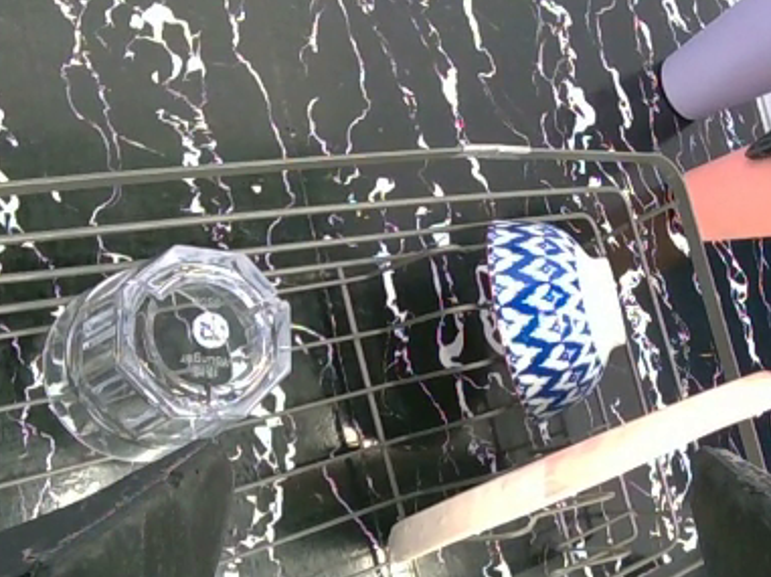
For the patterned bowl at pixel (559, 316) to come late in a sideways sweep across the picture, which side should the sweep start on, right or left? left
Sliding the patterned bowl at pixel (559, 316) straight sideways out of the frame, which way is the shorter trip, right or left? right
